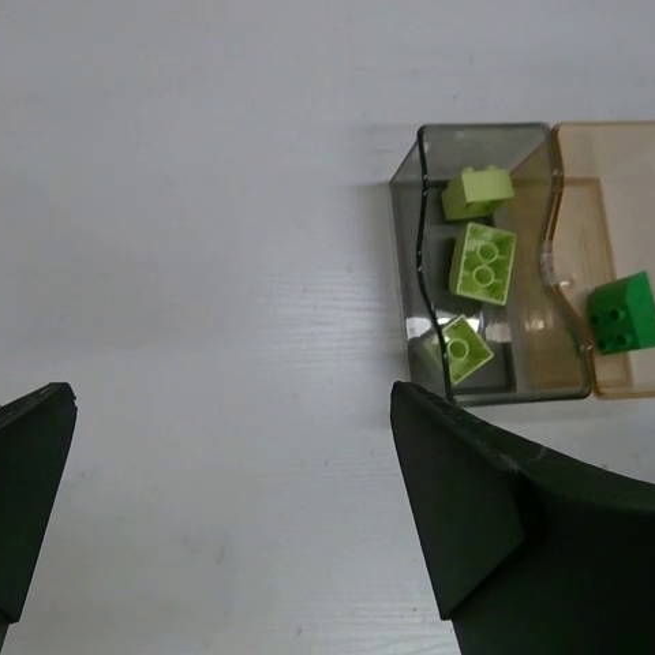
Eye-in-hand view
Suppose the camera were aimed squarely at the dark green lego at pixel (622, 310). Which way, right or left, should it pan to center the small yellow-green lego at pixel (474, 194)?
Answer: left
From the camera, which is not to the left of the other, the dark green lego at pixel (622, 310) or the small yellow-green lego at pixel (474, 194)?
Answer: the dark green lego
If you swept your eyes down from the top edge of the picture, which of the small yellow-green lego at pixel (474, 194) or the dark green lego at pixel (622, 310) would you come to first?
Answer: the small yellow-green lego
